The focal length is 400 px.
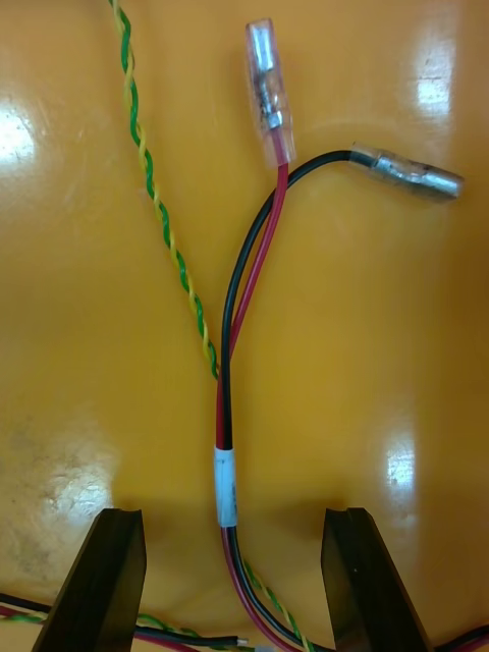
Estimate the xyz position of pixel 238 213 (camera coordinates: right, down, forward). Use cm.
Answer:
(0.1, -2.3, 8.2)

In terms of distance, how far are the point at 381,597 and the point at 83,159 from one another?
10.2cm

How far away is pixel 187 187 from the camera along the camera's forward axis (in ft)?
0.264

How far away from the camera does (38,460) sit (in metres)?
0.098

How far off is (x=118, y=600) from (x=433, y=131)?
112mm

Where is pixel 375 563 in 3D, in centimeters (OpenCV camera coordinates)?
(2.9, 4.9, 8.2)

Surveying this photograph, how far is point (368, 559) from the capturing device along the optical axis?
0.083 m

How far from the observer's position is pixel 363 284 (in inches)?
3.42

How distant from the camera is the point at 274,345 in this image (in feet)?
0.297

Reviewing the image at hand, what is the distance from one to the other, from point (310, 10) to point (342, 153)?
0.025 metres

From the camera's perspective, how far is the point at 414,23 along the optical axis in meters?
0.073

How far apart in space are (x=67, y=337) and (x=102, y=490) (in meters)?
0.041

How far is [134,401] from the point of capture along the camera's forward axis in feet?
0.308

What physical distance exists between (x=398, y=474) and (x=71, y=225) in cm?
9.6

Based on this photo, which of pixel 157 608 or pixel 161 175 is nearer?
pixel 161 175

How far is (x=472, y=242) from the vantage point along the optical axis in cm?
8.5

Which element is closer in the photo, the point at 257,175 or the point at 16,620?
the point at 257,175

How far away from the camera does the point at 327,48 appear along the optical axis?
74 mm

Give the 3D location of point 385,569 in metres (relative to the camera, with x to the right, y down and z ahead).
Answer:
(0.030, 0.050, 0.081)

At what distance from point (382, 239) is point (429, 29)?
39 mm

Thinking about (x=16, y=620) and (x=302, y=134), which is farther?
(x=16, y=620)
